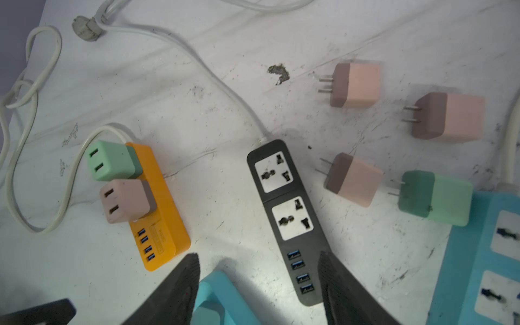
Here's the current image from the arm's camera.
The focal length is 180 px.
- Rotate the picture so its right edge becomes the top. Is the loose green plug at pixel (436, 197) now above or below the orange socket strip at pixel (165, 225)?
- above
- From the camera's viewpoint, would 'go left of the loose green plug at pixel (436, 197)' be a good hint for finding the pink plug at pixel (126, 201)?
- yes
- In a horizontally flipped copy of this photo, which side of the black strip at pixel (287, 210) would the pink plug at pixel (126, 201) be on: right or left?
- right
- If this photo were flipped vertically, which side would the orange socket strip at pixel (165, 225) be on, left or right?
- left
